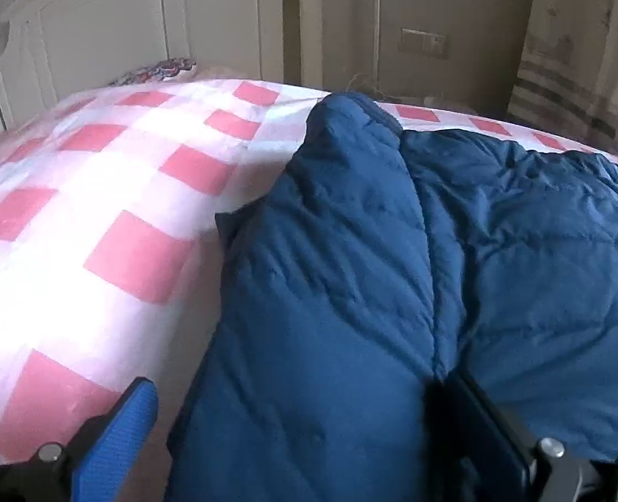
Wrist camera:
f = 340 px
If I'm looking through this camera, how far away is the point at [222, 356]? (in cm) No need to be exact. 11
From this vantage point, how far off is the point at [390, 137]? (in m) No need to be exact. 0.22
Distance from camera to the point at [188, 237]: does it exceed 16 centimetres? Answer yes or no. yes
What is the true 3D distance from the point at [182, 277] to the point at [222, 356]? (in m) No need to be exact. 0.09
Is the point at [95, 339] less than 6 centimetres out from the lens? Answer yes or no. no
